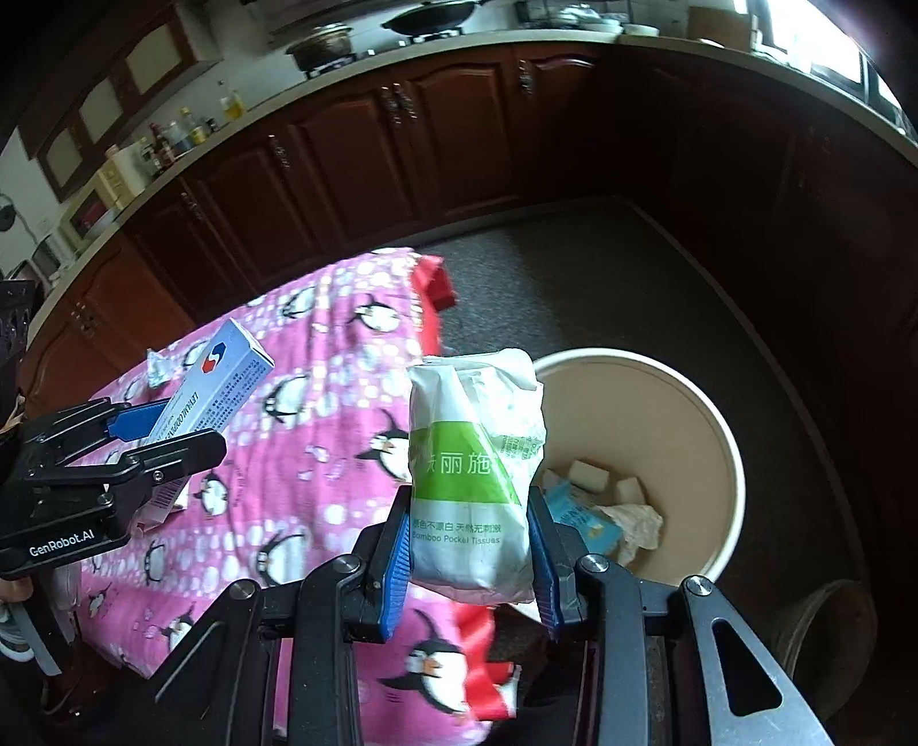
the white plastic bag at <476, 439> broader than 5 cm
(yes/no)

No.

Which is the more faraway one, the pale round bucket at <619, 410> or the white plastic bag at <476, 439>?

The pale round bucket.

